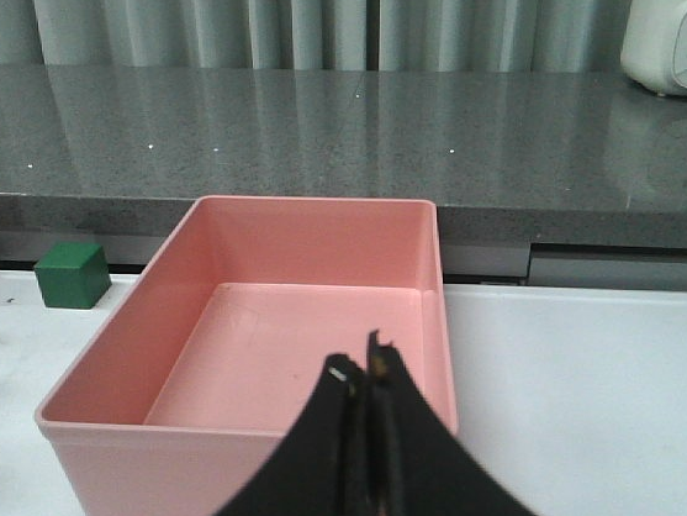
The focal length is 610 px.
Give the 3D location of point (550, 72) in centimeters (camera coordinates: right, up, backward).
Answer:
(39.7, 35.6, -115.1)

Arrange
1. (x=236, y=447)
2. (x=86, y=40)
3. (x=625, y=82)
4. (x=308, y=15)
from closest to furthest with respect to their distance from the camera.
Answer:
(x=236, y=447) < (x=625, y=82) < (x=308, y=15) < (x=86, y=40)

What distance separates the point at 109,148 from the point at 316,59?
542 mm

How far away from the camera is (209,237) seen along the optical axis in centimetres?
62.1

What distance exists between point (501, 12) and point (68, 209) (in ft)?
2.77

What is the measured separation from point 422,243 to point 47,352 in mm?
365

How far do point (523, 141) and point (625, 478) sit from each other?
0.47 meters

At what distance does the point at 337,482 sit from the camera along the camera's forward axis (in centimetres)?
7.4

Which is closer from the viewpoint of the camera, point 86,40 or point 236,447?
point 236,447

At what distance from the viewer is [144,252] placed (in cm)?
67.1

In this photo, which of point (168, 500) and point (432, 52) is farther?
point (432, 52)

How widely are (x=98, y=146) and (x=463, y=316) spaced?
50.8cm

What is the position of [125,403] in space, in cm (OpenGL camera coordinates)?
(-15.7, -10.4, -44.9)

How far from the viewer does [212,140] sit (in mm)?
802

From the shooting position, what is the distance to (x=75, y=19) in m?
1.20

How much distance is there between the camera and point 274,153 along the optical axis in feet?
2.49

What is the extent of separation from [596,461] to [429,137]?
18.79 inches

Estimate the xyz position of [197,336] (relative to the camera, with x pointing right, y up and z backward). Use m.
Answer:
(-0.136, -0.073, -0.574)

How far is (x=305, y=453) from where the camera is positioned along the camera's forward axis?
0.08 meters

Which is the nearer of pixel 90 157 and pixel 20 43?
pixel 90 157

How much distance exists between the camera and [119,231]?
65.9 centimetres

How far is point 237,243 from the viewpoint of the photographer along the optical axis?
0.63 metres

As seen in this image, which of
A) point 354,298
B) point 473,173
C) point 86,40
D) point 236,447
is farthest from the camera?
point 86,40
